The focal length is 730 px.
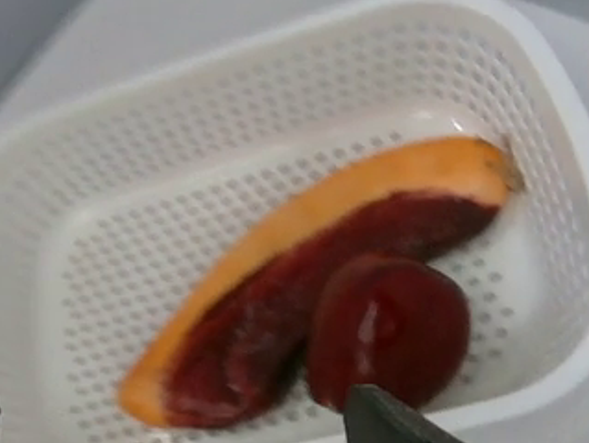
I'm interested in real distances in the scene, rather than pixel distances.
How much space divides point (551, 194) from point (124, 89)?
0.802 feet

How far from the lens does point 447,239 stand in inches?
16.73

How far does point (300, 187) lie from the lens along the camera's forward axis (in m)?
0.475

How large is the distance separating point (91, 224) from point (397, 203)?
0.695 feet

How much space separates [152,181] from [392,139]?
0.160 meters

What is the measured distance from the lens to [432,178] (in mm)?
429

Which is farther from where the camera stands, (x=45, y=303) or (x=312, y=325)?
(x=45, y=303)

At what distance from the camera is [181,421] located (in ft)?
1.301

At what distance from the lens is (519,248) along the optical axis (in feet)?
1.398

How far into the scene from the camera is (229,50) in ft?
1.413

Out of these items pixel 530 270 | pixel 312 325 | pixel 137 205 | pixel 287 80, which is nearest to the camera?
pixel 312 325

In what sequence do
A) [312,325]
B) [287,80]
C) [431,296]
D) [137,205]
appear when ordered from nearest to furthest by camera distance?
[431,296] < [312,325] < [287,80] < [137,205]

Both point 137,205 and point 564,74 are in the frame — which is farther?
point 137,205

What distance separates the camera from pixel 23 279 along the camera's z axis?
0.467 m

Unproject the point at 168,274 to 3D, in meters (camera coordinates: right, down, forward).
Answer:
(-0.082, 0.034, 0.467)

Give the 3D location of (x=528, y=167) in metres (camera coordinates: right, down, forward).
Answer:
(0.124, -0.028, 0.416)

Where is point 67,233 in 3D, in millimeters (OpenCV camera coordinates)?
(-160, 8, 496)

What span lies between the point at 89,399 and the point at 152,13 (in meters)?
0.314

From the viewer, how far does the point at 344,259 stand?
1.376 ft

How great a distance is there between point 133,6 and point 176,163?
7.01 inches

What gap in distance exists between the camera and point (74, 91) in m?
0.568

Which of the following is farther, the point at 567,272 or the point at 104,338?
the point at 104,338

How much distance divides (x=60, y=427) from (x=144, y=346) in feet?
0.244
